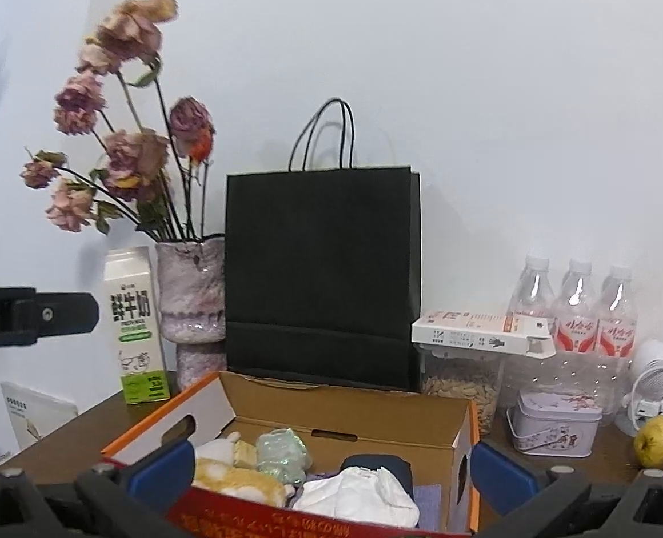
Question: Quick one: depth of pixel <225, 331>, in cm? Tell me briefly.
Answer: I'd estimate 58.0 centimetres.

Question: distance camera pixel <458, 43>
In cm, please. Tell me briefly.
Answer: Maybe 53.3 centimetres.

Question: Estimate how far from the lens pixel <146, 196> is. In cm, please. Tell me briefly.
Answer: Looks like 51.4 centimetres.

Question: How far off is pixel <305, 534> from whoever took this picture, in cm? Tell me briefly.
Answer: 26.6 centimetres or so.

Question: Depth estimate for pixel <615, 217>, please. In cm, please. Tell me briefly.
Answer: 49.4 centimetres from the camera.

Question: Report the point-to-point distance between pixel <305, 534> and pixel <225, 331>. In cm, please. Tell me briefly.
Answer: They're about 35.5 centimetres apart.

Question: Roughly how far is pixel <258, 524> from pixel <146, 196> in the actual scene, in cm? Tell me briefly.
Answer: Best guess: 41.9 centimetres.

